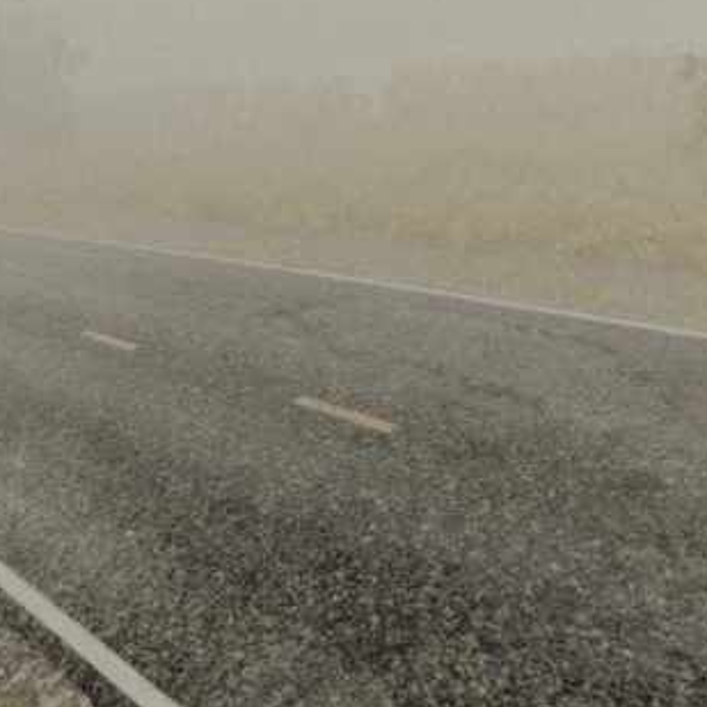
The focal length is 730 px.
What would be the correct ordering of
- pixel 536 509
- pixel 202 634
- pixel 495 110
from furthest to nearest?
pixel 495 110 → pixel 536 509 → pixel 202 634

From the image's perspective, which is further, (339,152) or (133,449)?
(339,152)

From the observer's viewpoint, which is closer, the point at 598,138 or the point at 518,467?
the point at 518,467

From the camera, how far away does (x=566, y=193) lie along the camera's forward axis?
15051mm

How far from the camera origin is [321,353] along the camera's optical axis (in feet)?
33.0

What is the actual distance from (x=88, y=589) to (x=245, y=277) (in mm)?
7729

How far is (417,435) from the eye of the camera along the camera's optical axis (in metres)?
7.88

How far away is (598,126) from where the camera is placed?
1980 centimetres

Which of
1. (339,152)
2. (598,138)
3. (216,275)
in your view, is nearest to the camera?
(216,275)

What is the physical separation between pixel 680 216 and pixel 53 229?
15.8 meters

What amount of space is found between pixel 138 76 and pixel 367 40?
28.7m

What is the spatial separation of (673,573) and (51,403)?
26.2 ft

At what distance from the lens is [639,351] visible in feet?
29.2

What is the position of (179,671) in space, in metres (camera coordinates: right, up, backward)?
(-1.35, -2.47, -5.72)

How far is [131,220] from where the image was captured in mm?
19774

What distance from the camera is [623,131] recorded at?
18.9m

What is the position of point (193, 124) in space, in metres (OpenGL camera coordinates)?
(-6.94, 9.97, -31.77)

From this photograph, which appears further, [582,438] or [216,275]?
[216,275]

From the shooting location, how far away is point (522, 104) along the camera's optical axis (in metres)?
23.0

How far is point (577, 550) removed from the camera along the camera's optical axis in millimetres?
6040

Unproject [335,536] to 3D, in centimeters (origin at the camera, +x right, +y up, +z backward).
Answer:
(-16, -167, -669)
